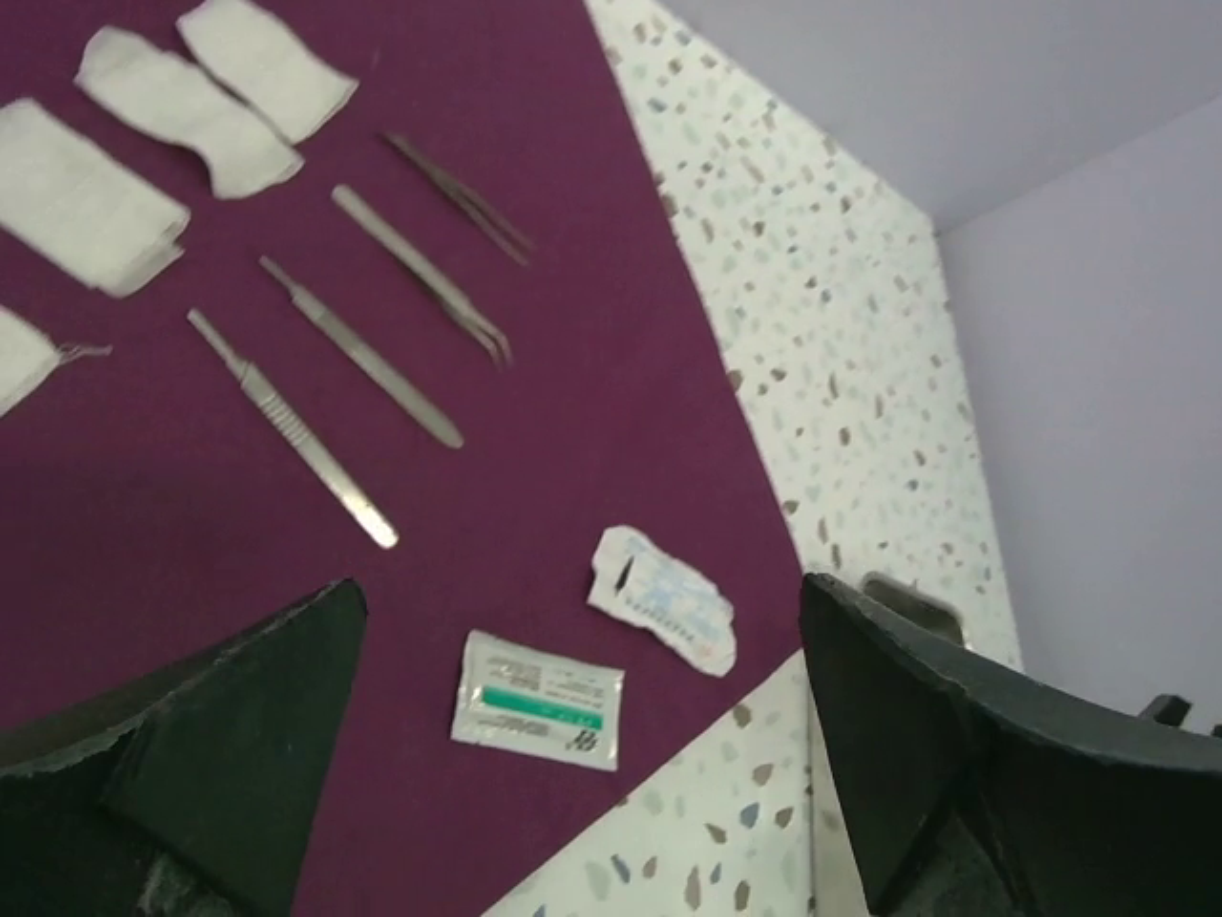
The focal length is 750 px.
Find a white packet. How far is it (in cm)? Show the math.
Pixel: (527, 702)
Edges: (531, 753), (550, 656)
Apparent span = sqrt((550 - 531)^2 + (753 - 656)^2) = 99 px
Physical span: about 4.5 cm
Distance from the camera = focal length * physical span / apparent span = 750 * 4.5 / 99 = 34.1 cm
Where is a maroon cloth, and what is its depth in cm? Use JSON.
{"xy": [163, 520], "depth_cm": 26.9}
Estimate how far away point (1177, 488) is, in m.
0.705
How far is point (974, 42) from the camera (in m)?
0.664
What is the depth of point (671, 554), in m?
0.443
